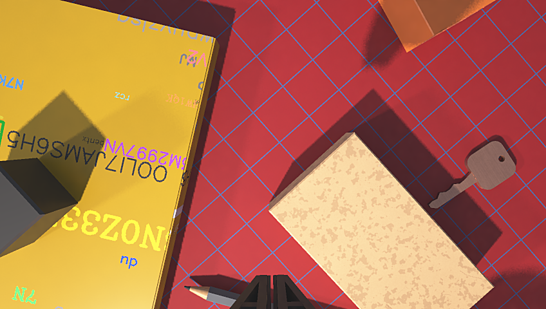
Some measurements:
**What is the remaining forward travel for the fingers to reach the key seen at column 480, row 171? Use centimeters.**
Around 9.1 centimeters

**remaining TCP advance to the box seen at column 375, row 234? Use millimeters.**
Around 68 millimeters

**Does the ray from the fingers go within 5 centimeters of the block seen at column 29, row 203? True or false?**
False

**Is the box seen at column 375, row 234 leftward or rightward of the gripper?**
Right

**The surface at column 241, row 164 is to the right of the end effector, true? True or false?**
False

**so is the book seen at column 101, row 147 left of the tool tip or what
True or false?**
True

